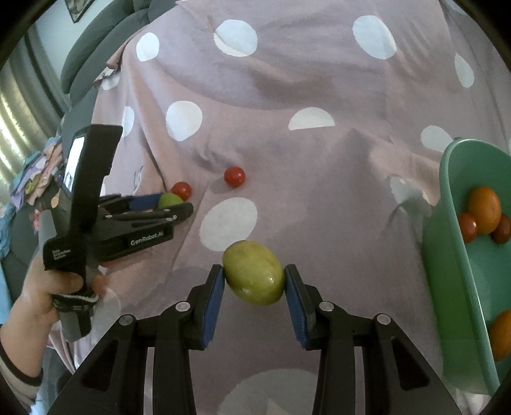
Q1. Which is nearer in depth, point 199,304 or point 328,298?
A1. Point 199,304

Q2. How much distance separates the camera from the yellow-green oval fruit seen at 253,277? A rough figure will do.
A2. 4 in

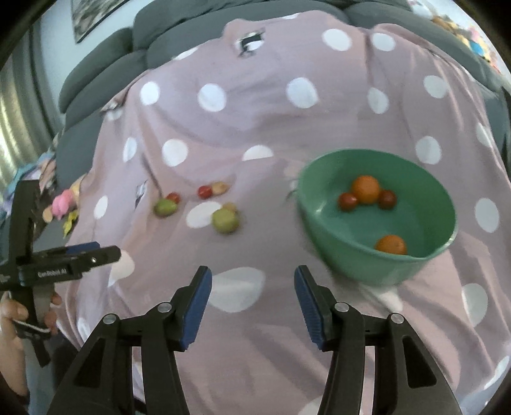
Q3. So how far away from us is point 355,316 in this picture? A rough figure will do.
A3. 3 in

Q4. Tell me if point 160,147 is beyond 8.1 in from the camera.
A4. Yep

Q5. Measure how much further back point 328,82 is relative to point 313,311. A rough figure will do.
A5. 10 in

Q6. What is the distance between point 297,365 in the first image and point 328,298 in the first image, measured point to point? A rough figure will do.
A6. 2 in

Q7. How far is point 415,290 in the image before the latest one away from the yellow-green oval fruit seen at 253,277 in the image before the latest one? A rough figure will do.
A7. 4 in

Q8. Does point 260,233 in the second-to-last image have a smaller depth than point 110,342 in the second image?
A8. Nope

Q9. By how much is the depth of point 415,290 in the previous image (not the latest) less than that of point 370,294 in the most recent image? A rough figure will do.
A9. 4 in

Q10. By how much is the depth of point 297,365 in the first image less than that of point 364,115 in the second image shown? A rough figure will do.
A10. 11 in

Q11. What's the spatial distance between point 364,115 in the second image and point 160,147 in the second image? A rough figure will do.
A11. 19 in

